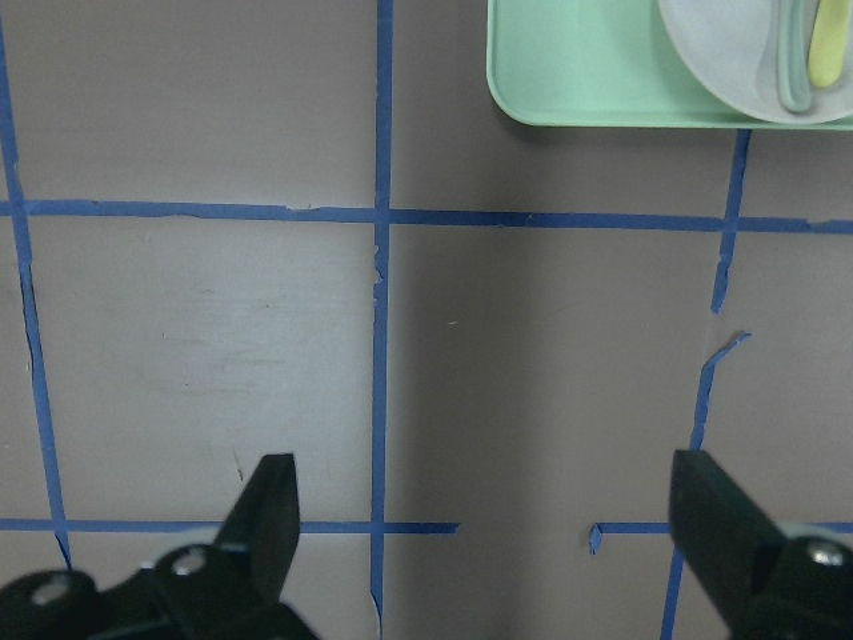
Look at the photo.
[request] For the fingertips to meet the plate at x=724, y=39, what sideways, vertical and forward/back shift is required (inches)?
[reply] Right: 6.4 in, then up: 6.4 in, then forward: 10.9 in.
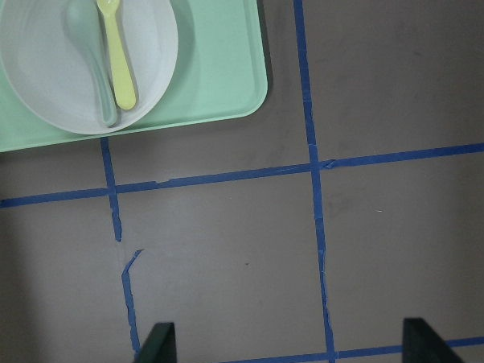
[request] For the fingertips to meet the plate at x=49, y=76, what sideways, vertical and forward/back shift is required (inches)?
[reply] Left: 10.1 in, then up: 6.5 in, then forward: 11.3 in.
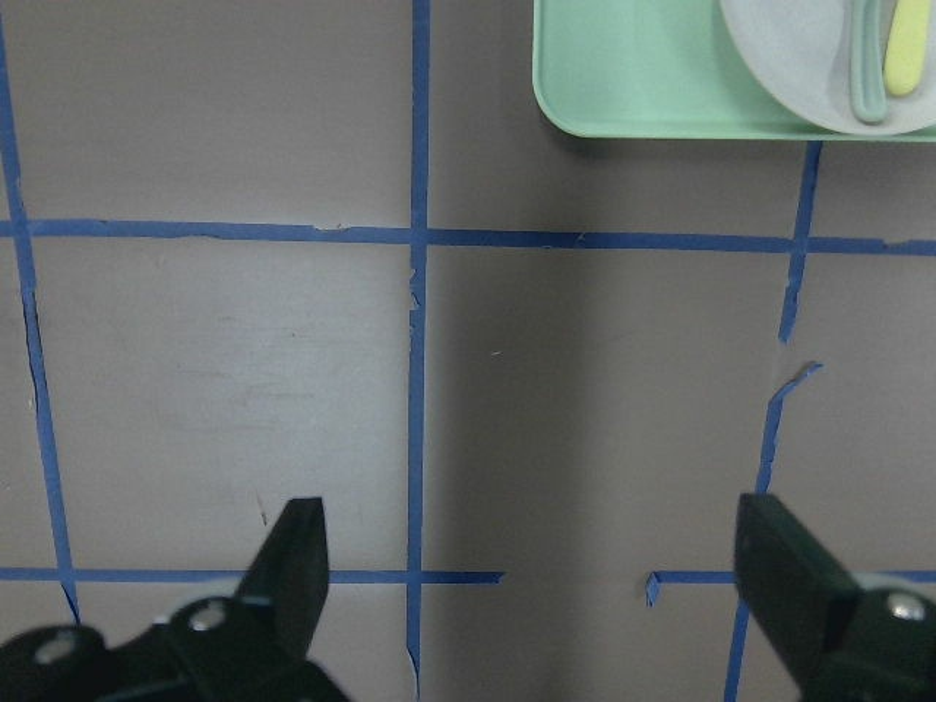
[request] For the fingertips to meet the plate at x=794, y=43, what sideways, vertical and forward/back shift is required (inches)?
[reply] Right: 6.5 in, then up: 6.4 in, then forward: 10.9 in.
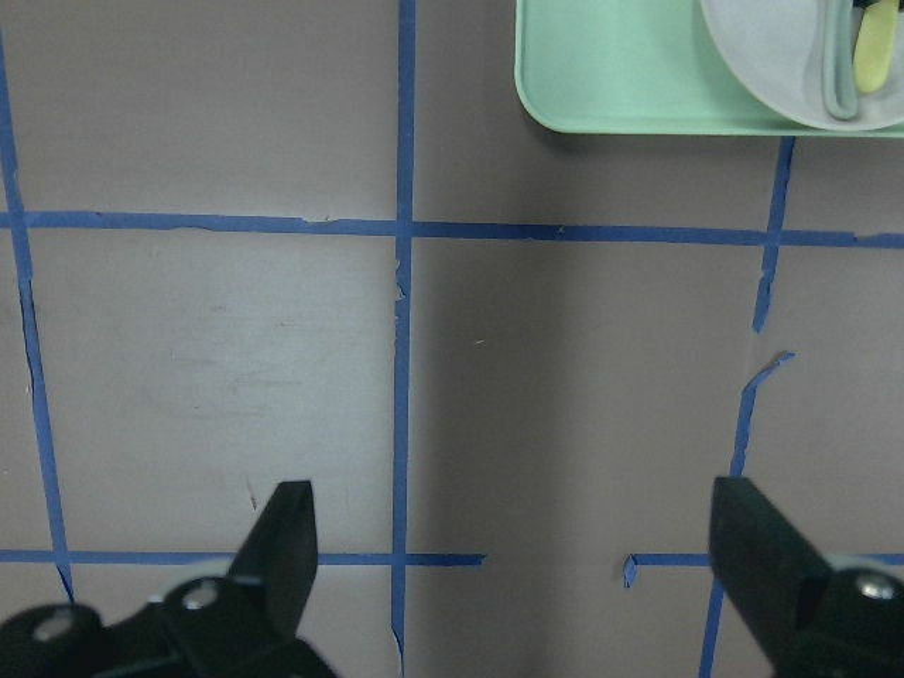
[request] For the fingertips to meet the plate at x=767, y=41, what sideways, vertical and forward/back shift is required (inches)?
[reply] Right: 6.4 in, then up: 6.4 in, then forward: 10.8 in.
